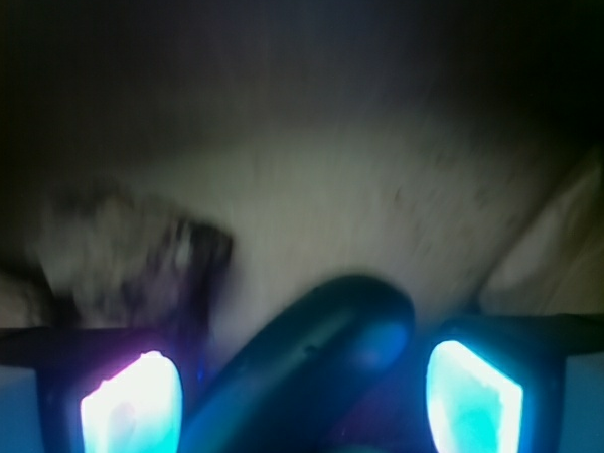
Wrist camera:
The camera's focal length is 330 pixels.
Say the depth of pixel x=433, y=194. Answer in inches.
3.3 inches
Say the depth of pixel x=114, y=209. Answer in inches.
2.4 inches
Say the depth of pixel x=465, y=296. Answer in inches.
3.1 inches
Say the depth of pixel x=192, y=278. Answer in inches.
2.5 inches
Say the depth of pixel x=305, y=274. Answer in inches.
3.2 inches
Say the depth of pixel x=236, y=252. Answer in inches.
3.3 inches
